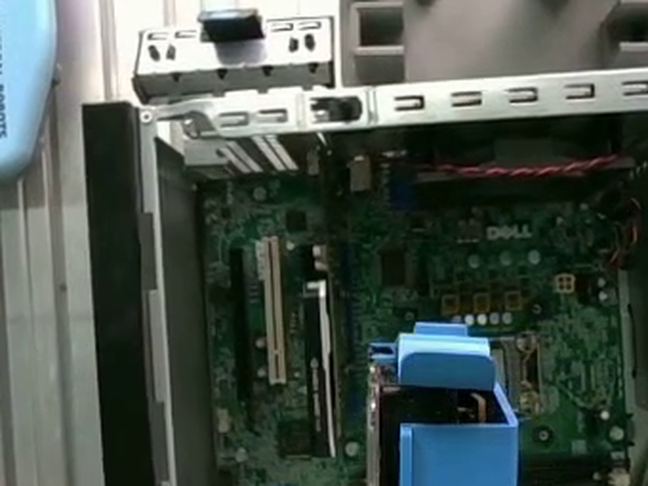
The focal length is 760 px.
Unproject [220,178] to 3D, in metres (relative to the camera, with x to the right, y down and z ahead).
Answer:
(-0.060, -0.037, 0.452)

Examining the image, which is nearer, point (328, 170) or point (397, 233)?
point (328, 170)

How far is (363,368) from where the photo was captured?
0.440 meters

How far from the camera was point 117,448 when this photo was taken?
0.961 feet

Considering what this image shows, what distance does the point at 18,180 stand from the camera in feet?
1.606

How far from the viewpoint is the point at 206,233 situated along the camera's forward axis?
1.497 feet

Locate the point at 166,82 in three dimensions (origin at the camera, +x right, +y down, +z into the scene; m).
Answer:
(-0.069, -0.070, 0.349)

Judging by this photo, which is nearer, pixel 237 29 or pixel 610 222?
pixel 237 29

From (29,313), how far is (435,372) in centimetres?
41.0

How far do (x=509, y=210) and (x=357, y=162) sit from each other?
9.5 cm

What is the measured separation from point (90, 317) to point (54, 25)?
0.565 ft

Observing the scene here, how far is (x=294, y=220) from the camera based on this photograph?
0.450m

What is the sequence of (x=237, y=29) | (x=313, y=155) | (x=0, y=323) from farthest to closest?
(x=0, y=323), (x=313, y=155), (x=237, y=29)

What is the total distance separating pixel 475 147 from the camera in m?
0.307

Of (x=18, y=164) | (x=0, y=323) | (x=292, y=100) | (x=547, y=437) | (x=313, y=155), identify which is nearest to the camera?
(x=292, y=100)

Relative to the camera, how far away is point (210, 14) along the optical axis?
343 millimetres

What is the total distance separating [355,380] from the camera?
1.436ft

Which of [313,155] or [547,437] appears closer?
[313,155]

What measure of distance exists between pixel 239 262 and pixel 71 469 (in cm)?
17.0

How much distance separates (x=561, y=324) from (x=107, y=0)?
34.4cm

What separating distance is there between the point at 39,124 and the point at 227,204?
116 mm

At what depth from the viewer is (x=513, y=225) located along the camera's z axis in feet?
1.442

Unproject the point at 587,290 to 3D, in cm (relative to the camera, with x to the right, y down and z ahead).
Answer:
(15.5, 2.8, 43.2)
